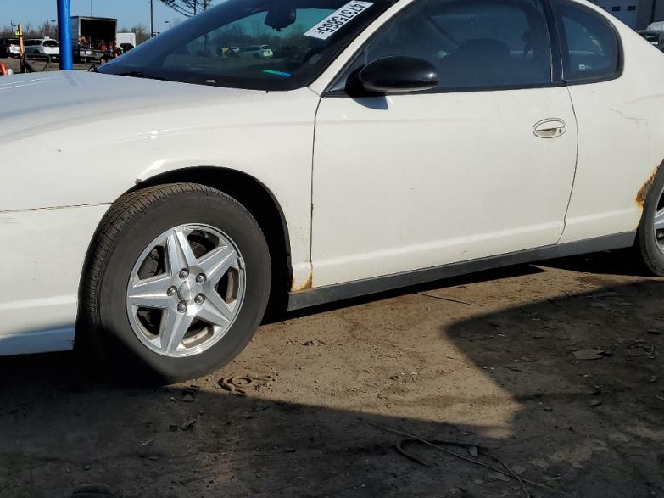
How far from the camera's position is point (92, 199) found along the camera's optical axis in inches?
109

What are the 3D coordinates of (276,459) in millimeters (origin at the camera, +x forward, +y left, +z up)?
(2633, 176, -655)

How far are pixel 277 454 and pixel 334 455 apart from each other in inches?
7.0

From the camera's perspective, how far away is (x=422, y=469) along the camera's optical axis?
2.61m

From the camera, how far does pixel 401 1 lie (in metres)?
3.68

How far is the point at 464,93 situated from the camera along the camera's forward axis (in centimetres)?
373

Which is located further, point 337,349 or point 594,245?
point 594,245

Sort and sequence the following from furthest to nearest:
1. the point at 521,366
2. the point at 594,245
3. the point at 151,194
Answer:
1. the point at 594,245
2. the point at 521,366
3. the point at 151,194

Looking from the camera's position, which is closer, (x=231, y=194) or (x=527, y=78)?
(x=231, y=194)

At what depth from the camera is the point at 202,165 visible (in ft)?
9.76

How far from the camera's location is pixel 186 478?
248cm

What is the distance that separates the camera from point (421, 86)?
340cm

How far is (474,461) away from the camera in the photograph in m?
2.69

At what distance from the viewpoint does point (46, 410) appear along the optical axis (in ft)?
9.39

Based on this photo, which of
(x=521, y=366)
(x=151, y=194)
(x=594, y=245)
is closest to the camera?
(x=151, y=194)

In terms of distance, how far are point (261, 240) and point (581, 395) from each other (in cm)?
133

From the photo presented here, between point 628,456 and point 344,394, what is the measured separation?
3.18 ft

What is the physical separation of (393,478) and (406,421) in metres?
0.41

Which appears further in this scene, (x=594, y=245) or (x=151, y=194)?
(x=594, y=245)

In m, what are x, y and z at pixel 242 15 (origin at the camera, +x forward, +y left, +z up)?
(4.09, 0.44, 1.14)

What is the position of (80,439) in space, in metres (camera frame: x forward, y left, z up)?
(2.67, 0.81, -0.61)

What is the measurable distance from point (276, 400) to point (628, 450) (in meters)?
1.19

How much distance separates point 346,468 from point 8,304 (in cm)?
120
